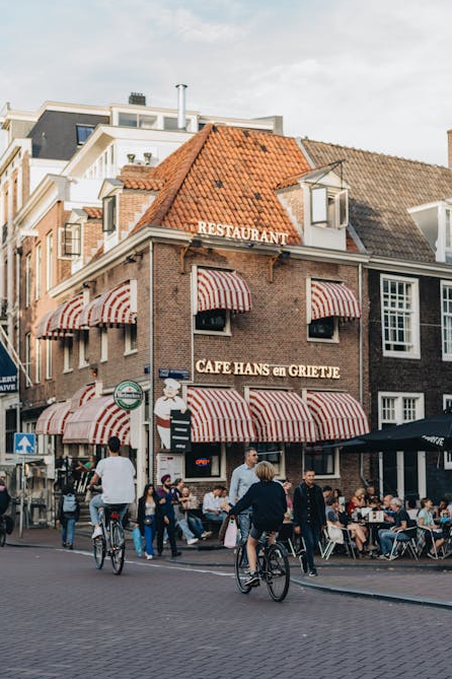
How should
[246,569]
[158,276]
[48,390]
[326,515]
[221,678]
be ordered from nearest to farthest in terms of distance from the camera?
[221,678] → [246,569] → [326,515] → [158,276] → [48,390]

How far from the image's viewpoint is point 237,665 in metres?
8.38

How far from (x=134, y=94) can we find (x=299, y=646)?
137ft

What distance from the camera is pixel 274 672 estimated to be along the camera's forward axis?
807cm

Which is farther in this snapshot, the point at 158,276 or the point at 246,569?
the point at 158,276

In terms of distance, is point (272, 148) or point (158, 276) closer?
point (158, 276)

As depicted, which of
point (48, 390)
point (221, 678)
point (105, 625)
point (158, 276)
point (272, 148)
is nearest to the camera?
point (221, 678)

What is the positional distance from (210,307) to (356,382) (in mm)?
6071

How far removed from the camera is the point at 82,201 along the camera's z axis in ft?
124

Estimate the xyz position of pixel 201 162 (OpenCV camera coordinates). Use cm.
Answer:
(-74, -523, 3033)

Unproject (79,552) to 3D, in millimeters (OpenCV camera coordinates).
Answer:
(-3303, 4800, 22952)

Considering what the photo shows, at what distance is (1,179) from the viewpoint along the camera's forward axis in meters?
51.4

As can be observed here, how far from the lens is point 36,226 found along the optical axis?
42.2 m

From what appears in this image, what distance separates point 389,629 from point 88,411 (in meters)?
20.1

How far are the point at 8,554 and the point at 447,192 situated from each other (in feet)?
71.1

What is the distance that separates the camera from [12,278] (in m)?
47.2

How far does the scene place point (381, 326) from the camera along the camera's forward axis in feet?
104

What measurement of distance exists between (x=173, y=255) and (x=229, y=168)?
4441mm

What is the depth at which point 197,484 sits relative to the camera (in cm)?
2735

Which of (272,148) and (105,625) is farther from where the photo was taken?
(272,148)

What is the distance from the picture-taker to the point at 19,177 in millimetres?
46986

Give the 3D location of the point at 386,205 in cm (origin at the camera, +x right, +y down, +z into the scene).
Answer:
(532, -443, 3386)

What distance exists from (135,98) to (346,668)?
4261cm
